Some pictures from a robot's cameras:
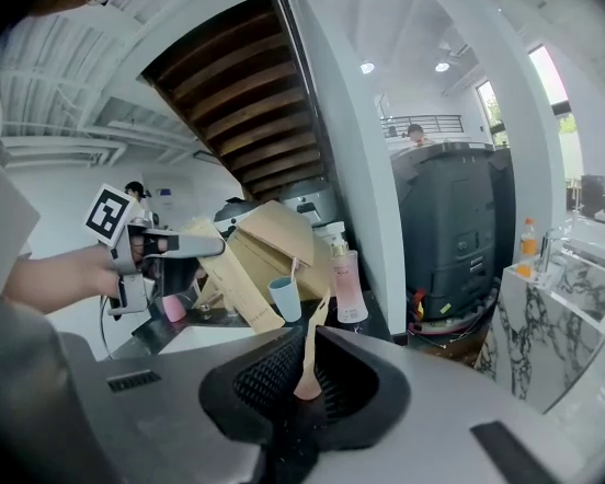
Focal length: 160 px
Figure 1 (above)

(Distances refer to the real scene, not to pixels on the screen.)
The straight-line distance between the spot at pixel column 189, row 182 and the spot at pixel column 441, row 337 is 3.894 m.
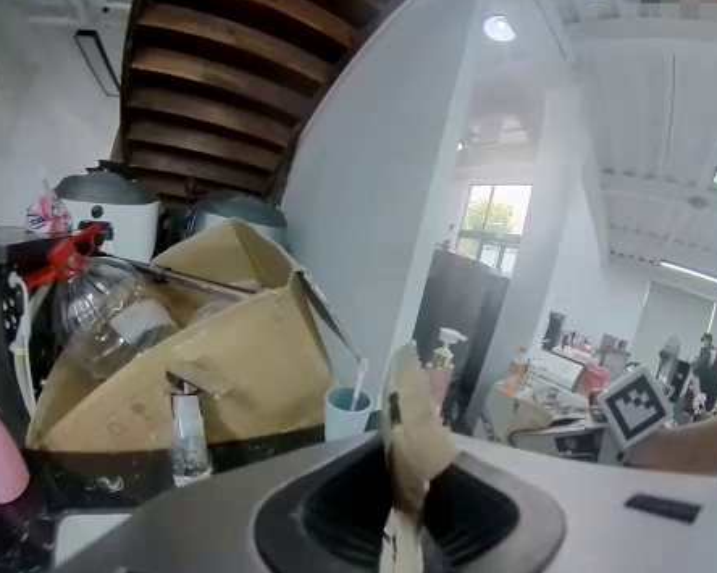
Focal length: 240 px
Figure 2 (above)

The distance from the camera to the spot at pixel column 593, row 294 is 3.679 m.
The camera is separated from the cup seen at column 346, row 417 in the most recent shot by 0.358 m.
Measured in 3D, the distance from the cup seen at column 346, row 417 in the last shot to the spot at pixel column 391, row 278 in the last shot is 0.587 m.
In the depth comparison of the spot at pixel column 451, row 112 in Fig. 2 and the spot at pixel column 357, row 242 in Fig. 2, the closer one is the spot at pixel column 451, row 112 in Fig. 2.
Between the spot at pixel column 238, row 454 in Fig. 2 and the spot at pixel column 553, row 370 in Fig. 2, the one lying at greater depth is the spot at pixel column 553, row 370 in Fig. 2.
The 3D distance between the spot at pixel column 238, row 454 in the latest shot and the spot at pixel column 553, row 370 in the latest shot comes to 1.728 m.
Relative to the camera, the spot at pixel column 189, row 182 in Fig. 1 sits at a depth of 2.671 m.
